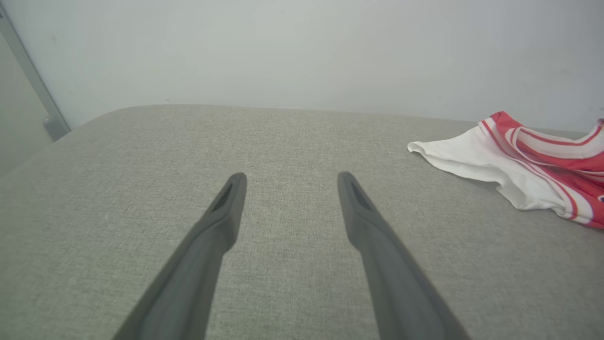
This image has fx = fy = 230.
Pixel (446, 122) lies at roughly 36 centimetres from the camera.
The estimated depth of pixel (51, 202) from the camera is 20 centimetres.
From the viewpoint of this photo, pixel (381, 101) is 54 centimetres away.
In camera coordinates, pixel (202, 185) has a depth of 22 centimetres.
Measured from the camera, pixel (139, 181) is 23 centimetres away.
